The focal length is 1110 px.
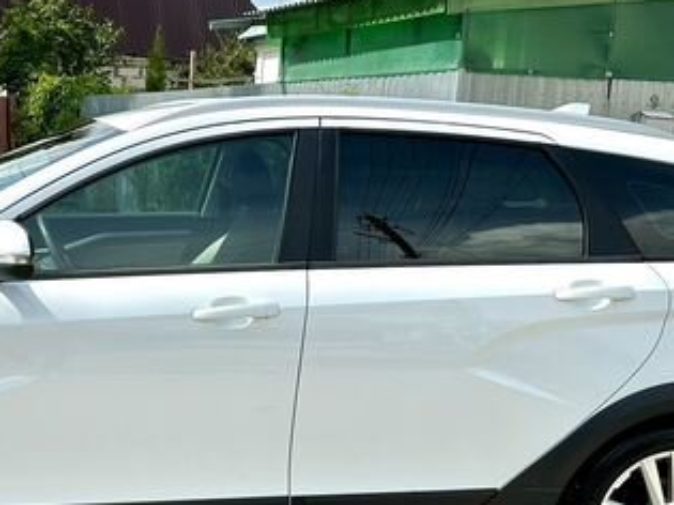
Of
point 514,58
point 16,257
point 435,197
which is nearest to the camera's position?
point 16,257

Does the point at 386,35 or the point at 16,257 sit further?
the point at 386,35

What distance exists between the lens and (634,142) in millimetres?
4041

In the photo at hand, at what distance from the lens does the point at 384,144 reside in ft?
12.2

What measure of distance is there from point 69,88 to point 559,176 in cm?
1602

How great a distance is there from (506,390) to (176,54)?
98.8ft

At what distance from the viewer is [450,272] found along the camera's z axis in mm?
3621

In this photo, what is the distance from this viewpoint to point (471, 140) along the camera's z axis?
3.82 metres

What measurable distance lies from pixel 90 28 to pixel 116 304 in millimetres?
20617

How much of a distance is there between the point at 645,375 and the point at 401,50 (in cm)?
765

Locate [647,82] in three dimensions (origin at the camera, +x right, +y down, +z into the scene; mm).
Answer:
(2670, -1474, 10282)

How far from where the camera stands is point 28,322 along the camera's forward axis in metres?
3.19

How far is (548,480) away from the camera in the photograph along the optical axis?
370 cm

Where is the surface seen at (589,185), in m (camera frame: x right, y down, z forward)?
(0.83, -0.22, 3.88)

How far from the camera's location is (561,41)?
10114mm

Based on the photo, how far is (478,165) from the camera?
12.5 ft

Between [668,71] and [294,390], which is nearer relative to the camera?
[294,390]

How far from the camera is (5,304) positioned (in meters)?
3.20

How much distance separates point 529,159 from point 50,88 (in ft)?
53.4

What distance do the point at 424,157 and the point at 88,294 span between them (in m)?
1.21

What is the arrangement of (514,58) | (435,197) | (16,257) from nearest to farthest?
(16,257)
(435,197)
(514,58)

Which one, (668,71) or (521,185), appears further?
(668,71)

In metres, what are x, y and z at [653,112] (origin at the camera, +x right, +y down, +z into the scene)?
(2.64, -1.17, 9.95)
